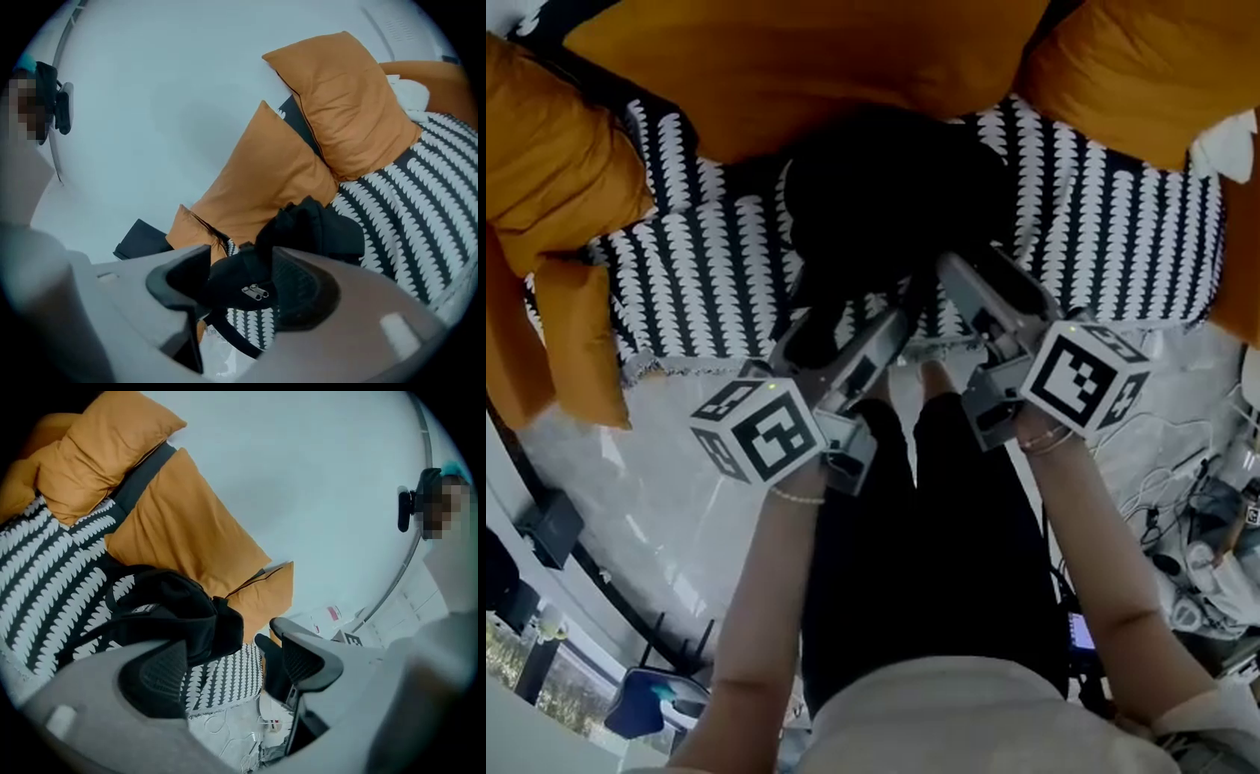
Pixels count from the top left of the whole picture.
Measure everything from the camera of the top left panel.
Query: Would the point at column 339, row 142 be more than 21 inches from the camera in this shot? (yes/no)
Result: No.
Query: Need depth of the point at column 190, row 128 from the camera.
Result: Around 0.458 metres.
